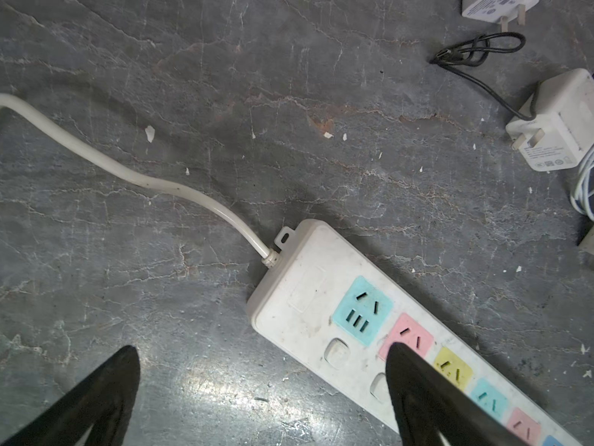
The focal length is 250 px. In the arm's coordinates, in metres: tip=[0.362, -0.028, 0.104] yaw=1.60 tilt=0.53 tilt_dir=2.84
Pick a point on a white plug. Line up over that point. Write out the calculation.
White plug: pixel (555, 139)
Going straight down, the gripper lands at: (237, 294)
Offset right in the picture: about 0.257 m
Offset up in the picture: about 0.111 m
Picture right, in the arm's axes = (cos(yaw), sin(yaw)) = (cos(1.60), sin(1.60)) = (-0.029, 1.000)
Picture up, in the arm's axes = (-sin(yaw), cos(yaw)) = (-1.000, -0.029)
Move = offset right * picture right + offset up * picture up = 0.257 * (-0.029, 1.000) + 0.111 * (-1.000, -0.029) = (-0.118, 0.254) m
Goal = tip + move = (0.362, -0.028) + (-0.118, 0.254) = (0.244, 0.226) m
Distance to move = sqrt((-0.118)^2 + 0.254^2) = 0.280 m
Lined up before the move (within 0.02 m)? 0.280 >= 0.02, so no
